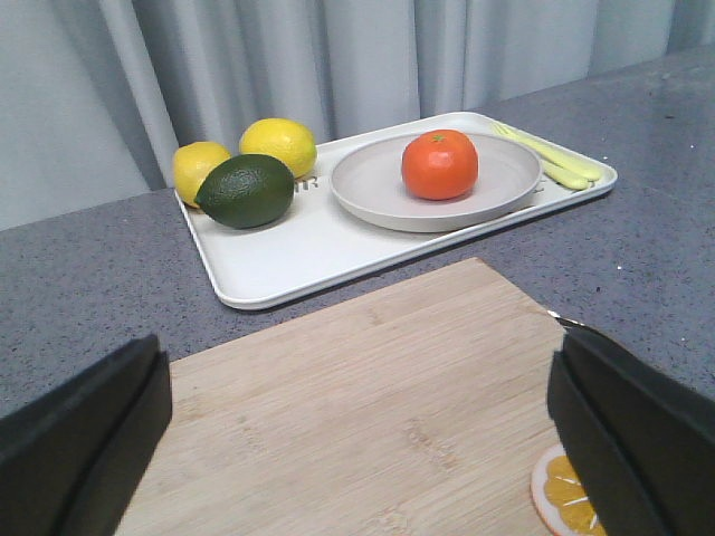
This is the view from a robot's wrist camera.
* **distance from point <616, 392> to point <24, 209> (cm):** 61
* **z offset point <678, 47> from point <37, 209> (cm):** 36
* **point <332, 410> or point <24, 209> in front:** point <332, 410>
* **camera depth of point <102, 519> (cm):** 8
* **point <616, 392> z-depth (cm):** 8
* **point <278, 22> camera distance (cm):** 60
